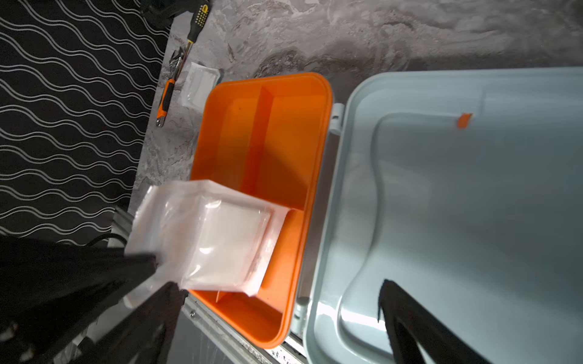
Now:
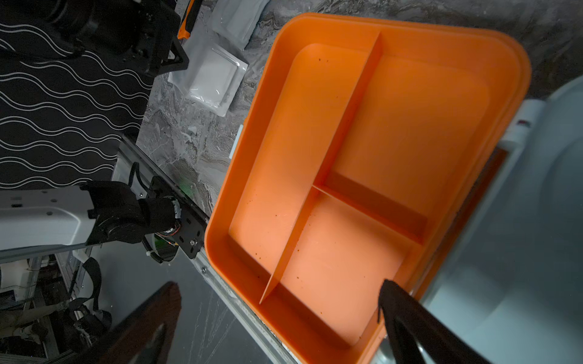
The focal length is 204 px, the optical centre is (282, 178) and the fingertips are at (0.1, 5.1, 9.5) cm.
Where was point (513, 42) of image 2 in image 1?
[319, 76]
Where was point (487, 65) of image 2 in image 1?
[318, 90]
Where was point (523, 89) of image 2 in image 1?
[329, 99]
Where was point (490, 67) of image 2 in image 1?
[319, 91]
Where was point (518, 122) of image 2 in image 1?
[333, 117]
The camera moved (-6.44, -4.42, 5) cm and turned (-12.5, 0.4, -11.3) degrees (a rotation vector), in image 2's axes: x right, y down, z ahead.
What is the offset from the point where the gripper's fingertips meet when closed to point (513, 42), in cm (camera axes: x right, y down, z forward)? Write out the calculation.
Same point in image 1: (319, 76)
Lens distortion: small
With the camera's turn undone = (319, 76) rotated by (12.5, -0.4, 11.3) degrees = (350, 24)
Parallax in x = 350 - 513 = -163 px
Pixels from centre = 350 - 282 = 68 px
Depth = (focal length * move right - pixels from centre * move ahead) / parallax = (204 * (-6.44) - 68 * 5) / (-163) = (-1313.76 - 340) / (-163) = -1653.76 / (-163) = 10.1 cm
Right of the camera ≈ 11.5 cm
Down from the camera ≈ -6.3 cm
From the fingertips = (right, down, depth) - fingertips = (11.5, -6.3, 10.1) - (0.1, 5.1, 9.5) = (11.4, -11.4, 0.6) cm
Between the fingers? no
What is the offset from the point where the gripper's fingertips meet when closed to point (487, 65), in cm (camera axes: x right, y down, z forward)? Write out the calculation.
Same point in image 1: (318, 90)
Lens distortion: small
With the camera's turn undone = (318, 90) rotated by (12.5, -0.4, 11.3) degrees = (344, 42)
Parallax in x = 344 - 487 = -143 px
Pixels from centre = 344 - 282 = 62 px
Depth = (focal length * move right - pixels from centre * move ahead) / parallax = (204 * (-6.44) - 62 * 5) / (-143) = (-1313.76 - 310) / (-143) = -1623.76 / (-143) = 11.4 cm
Right of the camera ≈ 11.5 cm
Down from the camera ≈ -5.9 cm
From the fingertips = (right, down, depth) - fingertips = (11.5, -5.9, 11.4) - (0.1, 5.1, 9.5) = (11.4, -11.0, 1.9) cm
Between the fingers? no
